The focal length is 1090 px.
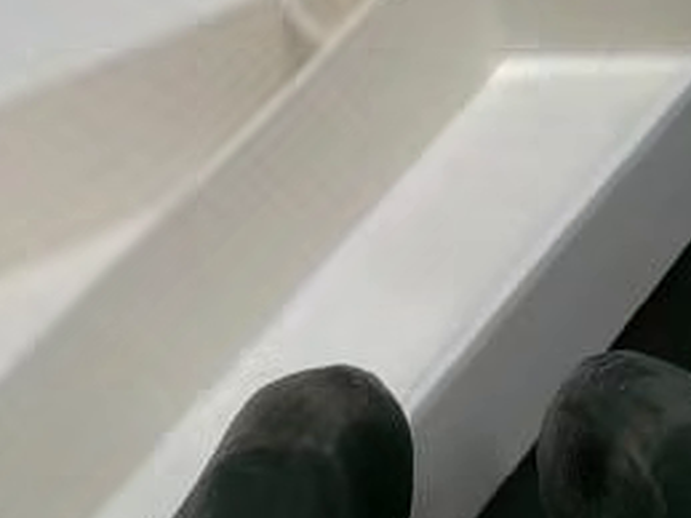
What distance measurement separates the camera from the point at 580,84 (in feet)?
0.554

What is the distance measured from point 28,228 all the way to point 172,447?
0.044m

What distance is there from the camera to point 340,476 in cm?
7.4

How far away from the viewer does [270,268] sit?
0.503 feet

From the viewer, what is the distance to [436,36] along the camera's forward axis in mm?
172

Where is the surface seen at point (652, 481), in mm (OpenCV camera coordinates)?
(20, 14, 68)

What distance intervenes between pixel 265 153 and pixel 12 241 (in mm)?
43

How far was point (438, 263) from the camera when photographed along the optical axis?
0.152 metres

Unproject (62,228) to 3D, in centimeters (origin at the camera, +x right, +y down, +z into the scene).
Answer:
(-4.3, -0.4, 16.7)

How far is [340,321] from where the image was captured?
0.148 meters

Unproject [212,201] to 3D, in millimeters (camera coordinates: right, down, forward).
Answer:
(-19, -8, 154)

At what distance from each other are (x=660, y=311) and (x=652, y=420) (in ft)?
0.229

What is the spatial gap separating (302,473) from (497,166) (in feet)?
0.325

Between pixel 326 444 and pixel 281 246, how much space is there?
80 millimetres

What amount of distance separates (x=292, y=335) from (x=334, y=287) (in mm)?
10

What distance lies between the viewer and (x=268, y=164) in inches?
6.17

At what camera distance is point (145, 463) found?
0.475 ft

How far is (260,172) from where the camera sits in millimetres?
156
